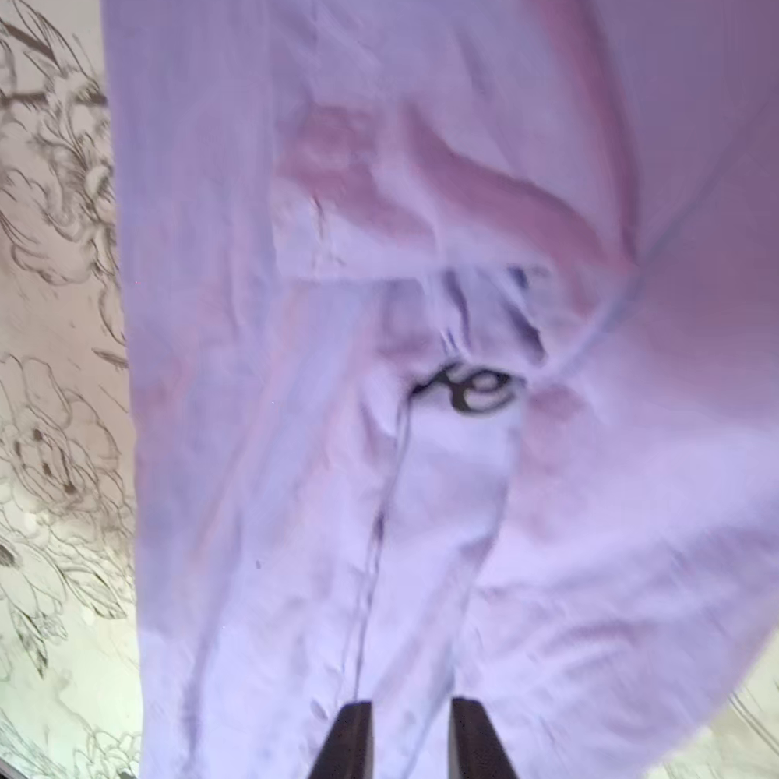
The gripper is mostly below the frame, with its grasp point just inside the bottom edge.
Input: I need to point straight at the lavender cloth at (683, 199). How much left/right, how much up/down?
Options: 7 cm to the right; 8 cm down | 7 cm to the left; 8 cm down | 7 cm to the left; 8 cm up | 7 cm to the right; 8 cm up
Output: 7 cm to the right; 8 cm up
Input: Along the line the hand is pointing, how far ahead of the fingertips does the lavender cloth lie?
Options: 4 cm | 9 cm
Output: 9 cm
